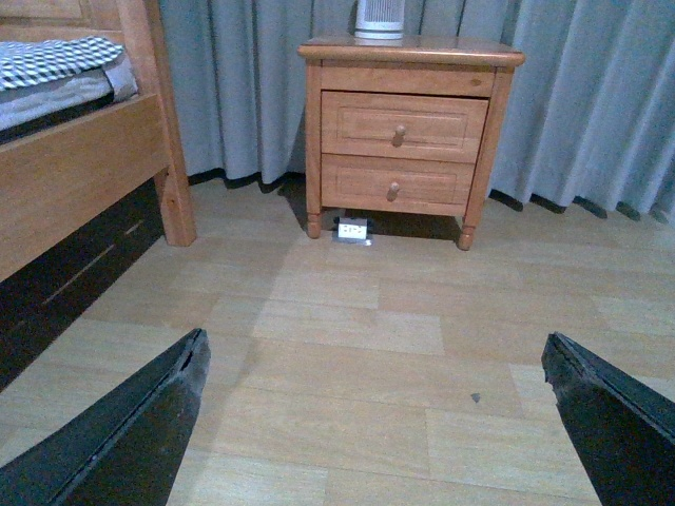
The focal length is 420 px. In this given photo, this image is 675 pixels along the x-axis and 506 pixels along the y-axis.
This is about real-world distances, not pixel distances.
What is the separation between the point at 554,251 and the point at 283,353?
0.82 m

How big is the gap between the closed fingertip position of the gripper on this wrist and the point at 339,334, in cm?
76.7

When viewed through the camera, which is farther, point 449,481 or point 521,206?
point 521,206

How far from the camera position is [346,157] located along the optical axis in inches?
40.22

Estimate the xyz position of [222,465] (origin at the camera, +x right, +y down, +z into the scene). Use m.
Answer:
(-0.168, 0.302, 0.611)

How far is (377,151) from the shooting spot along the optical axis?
39.54 inches

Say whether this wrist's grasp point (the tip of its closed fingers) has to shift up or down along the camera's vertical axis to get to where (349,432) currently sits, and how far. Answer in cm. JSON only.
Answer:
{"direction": "down", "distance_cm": 25.3}

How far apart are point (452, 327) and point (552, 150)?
0.74 m

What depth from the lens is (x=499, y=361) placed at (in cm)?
80.4

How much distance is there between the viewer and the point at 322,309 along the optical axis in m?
0.93

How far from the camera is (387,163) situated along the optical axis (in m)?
1.02

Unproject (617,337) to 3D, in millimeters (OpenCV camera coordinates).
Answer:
(586, 165, 872)

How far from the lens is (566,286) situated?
1024mm

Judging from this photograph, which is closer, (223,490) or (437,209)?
(223,490)

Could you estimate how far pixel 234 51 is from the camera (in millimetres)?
1164

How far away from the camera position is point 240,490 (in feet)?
1.91

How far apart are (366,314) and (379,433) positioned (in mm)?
297

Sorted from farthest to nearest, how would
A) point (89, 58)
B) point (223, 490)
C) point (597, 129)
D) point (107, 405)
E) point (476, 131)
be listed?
point (597, 129)
point (476, 131)
point (89, 58)
point (223, 490)
point (107, 405)

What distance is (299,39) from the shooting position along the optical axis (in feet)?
3.78

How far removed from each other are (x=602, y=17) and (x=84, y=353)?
1.42 meters

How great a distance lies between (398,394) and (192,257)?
2.124ft

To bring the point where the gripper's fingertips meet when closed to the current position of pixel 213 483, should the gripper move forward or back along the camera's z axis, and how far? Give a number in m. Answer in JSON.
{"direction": "forward", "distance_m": 0.487}

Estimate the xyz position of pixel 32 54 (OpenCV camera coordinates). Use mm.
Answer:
(-518, -348, 709)

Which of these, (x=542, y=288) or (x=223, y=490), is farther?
(x=542, y=288)

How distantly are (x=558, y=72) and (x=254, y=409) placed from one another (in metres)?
1.13

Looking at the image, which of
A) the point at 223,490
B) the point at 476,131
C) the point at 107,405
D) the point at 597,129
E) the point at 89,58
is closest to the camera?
the point at 107,405

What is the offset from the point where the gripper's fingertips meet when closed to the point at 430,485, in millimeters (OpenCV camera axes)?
(124, 300, 491)
